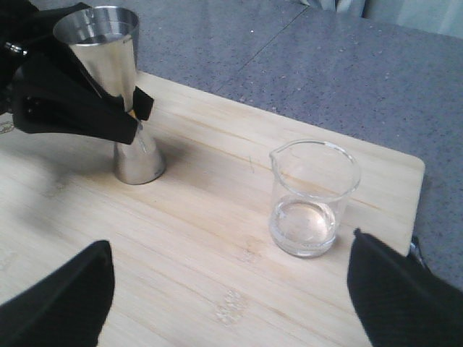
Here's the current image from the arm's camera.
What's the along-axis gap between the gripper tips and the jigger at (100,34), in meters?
0.123 meters
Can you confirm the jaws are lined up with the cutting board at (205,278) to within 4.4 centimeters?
Nope
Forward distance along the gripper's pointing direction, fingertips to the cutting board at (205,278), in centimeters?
7.7 centimeters
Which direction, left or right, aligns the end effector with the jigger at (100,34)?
Left
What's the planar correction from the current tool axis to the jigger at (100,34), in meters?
Left 0.077 meters; up 0.070 meters
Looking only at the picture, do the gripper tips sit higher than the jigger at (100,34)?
Nope
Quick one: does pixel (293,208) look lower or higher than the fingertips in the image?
Higher
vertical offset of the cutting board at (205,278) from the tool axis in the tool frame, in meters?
Down 0.067 meters
